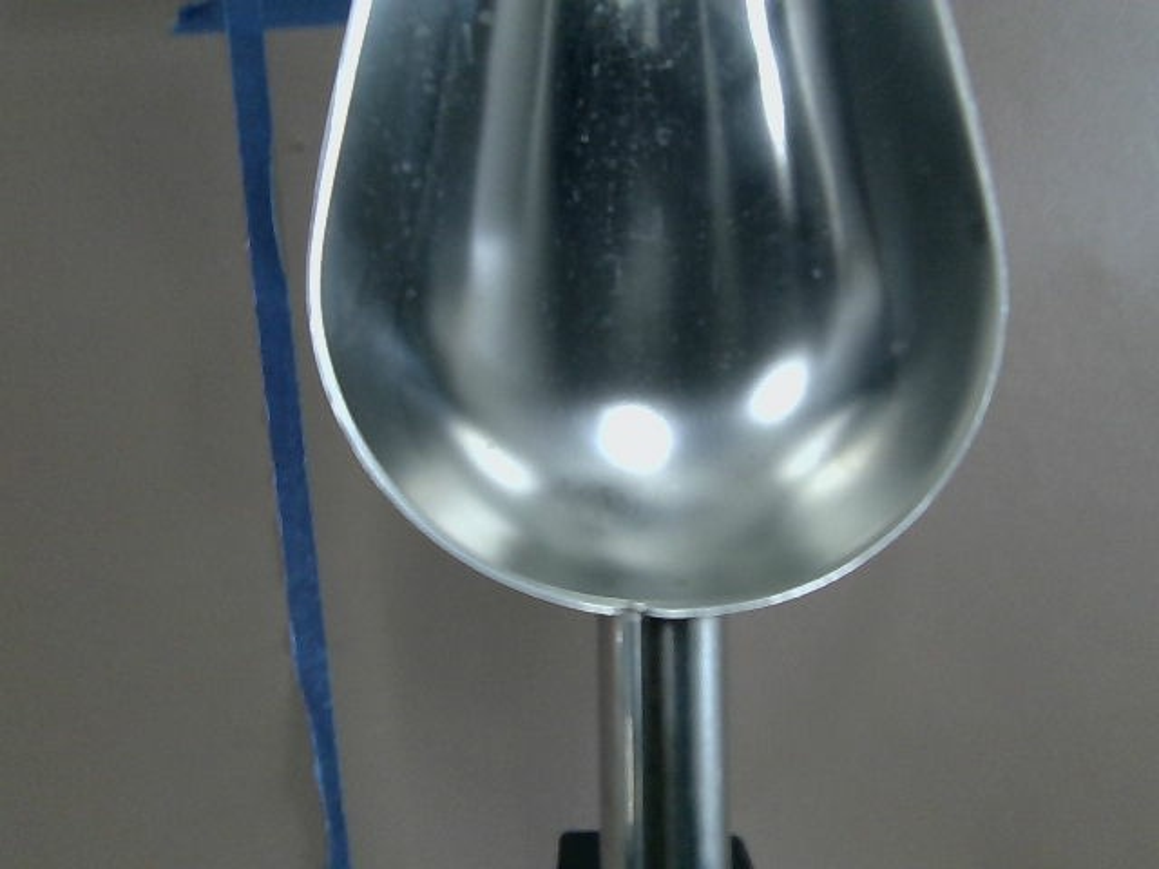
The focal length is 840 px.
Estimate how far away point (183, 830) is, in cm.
25.1
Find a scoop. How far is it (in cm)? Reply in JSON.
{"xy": [658, 276], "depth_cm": 15.9}
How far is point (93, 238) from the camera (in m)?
0.234
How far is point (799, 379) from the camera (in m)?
0.158
